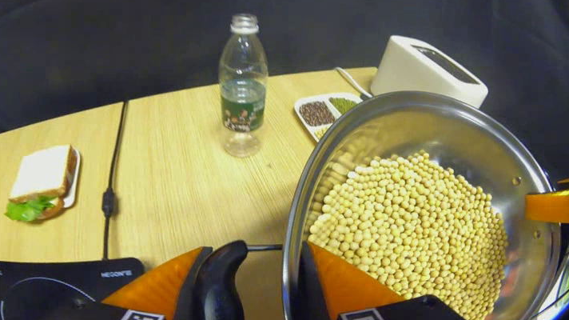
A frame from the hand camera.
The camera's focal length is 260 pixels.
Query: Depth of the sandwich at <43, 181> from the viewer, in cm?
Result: The sandwich at <43, 181> lies at roughly 21.7 cm from the camera.
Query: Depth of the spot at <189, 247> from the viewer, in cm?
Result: The spot at <189, 247> lies at roughly 24.9 cm from the camera.
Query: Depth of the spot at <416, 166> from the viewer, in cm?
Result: The spot at <416, 166> lies at roughly 21.1 cm from the camera.
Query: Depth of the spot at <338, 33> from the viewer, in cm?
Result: The spot at <338, 33> lies at roughly 55.0 cm from the camera.
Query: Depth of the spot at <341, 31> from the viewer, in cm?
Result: The spot at <341, 31> lies at roughly 55.0 cm from the camera.
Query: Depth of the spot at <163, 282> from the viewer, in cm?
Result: The spot at <163, 282> lies at roughly 9.7 cm from the camera.
